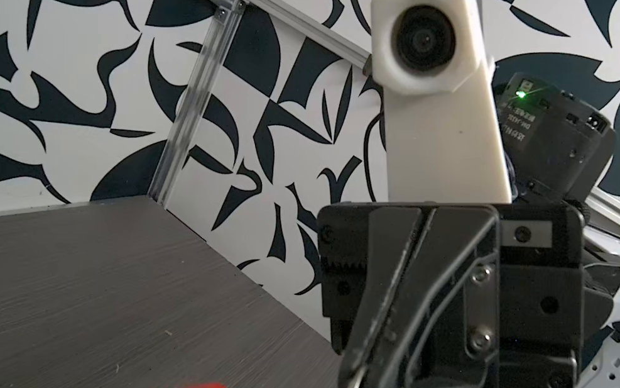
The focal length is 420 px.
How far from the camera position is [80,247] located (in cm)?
70.0

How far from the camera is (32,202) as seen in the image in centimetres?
75.9

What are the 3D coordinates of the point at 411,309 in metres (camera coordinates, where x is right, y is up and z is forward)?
(0.027, -0.028, 0.105)

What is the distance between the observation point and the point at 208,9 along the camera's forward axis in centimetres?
86.0

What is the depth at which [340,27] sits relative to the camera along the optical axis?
795mm

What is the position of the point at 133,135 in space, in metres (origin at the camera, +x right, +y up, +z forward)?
(-0.337, 0.104, 0.869)

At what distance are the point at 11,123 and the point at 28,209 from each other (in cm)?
15.0

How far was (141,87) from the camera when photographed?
0.826 meters

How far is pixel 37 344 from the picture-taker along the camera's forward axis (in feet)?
1.690

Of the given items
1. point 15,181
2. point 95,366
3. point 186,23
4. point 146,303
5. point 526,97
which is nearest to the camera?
point 526,97

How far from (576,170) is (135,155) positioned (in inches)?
33.43

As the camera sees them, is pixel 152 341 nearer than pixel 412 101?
No

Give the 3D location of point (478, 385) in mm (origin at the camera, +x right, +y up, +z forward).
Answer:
(55, -58, 129)

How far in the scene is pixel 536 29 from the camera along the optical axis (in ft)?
2.139

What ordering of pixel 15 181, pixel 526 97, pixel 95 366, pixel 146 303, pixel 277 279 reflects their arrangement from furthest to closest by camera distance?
pixel 277 279, pixel 15 181, pixel 146 303, pixel 95 366, pixel 526 97

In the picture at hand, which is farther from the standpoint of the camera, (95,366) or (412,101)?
(95,366)

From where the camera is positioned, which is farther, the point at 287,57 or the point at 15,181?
the point at 287,57

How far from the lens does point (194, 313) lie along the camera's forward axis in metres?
0.682

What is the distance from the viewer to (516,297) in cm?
15.0

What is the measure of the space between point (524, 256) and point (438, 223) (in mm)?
44

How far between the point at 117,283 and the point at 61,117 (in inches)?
10.63

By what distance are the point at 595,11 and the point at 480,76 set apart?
642mm

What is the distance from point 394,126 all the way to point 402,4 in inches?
1.73
